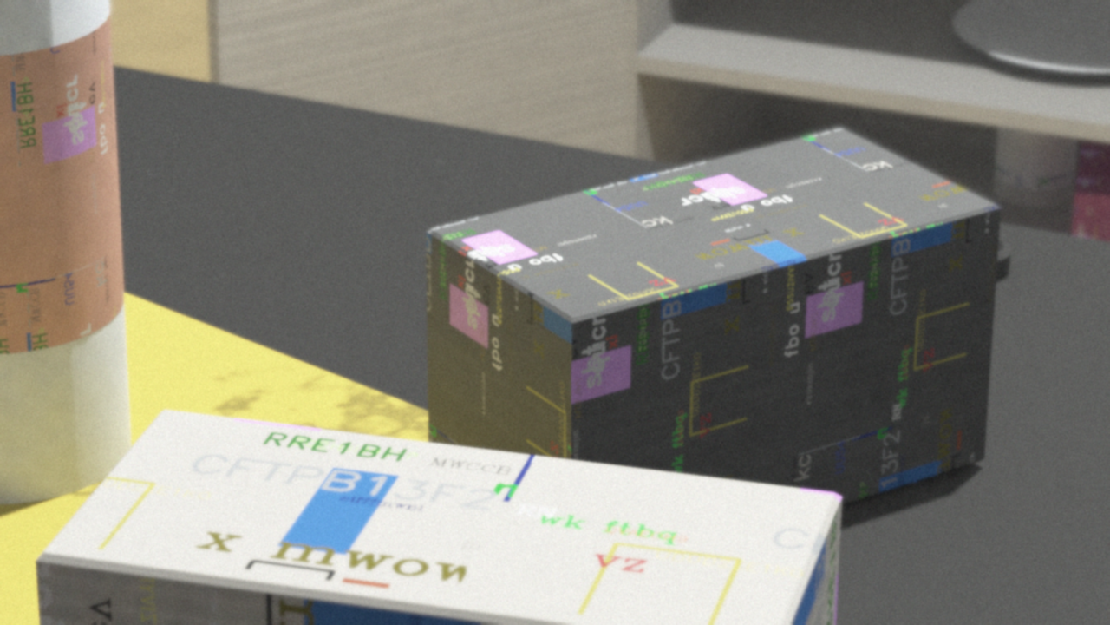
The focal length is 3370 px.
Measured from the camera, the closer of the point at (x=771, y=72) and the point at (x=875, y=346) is the point at (x=875, y=346).
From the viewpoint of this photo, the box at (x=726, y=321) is 30.6 inches away.
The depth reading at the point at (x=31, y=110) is 30.7 inches.
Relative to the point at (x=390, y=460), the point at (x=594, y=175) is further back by 24.3 inches.
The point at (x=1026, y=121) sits 94.5 inches from the camera.
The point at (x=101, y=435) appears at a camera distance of 32.5 inches.
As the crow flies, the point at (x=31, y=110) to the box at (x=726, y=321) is 6.6 inches.
